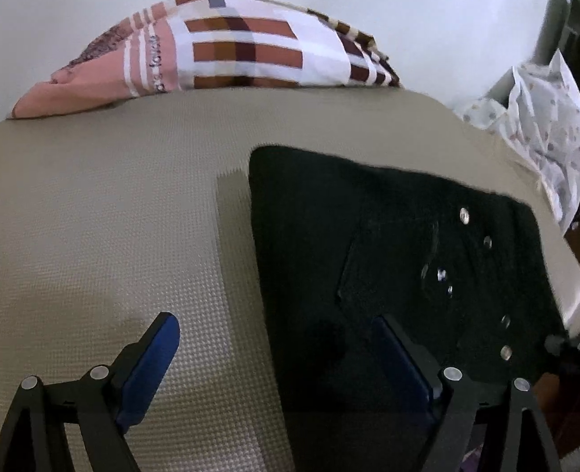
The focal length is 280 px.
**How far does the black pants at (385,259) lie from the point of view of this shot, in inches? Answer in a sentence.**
The estimated depth of the black pants at (385,259) from the camera is 6.4 in.

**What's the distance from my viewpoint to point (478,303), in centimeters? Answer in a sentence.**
The distance from the camera to point (478,303) is 15.7 cm.

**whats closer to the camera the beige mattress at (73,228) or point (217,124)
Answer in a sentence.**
Out of the beige mattress at (73,228) and point (217,124), closest to the camera is the beige mattress at (73,228).

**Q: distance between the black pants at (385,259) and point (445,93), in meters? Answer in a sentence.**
The vector from the black pants at (385,259) to point (445,93) has a length of 0.855 m.

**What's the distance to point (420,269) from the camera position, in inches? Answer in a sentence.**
Point (420,269) has a depth from the camera of 6.4 in.

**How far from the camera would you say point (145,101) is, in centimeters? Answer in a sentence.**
Point (145,101) is at a depth of 30.9 cm.

